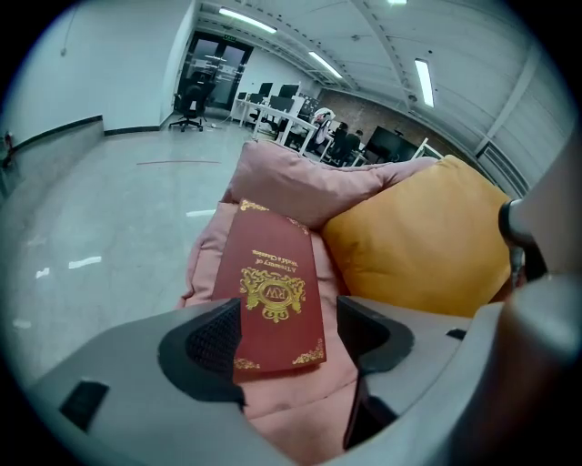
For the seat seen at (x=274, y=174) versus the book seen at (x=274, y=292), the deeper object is the seat.
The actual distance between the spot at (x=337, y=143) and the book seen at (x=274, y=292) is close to 352 cm.
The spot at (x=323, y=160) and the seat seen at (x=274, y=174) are 403 cm apart.
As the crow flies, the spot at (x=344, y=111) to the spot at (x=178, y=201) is 525 cm.
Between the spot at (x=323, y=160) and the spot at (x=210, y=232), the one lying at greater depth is the spot at (x=323, y=160).
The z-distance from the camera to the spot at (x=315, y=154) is 426 cm.
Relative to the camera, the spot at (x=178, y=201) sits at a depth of 80 cm.
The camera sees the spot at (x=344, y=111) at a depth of 345 cm.
